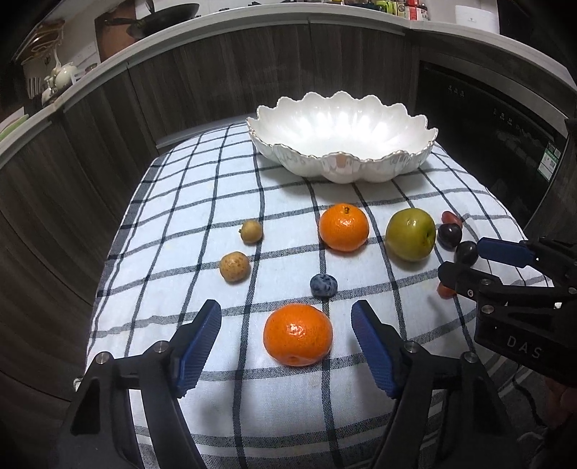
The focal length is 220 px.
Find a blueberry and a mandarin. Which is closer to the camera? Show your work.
Blueberry: at (323, 284), depth ≈ 16.8 cm
Mandarin: at (297, 334), depth ≈ 12.0 cm
Comparison: 12.0 < 16.8
Closer to the camera: mandarin
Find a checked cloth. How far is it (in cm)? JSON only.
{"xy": [251, 411], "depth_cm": 12.1}
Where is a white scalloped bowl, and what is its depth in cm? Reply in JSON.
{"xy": [343, 139], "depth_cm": 35.1}
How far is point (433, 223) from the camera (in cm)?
16.5
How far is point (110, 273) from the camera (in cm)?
20.8
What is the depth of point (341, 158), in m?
0.197
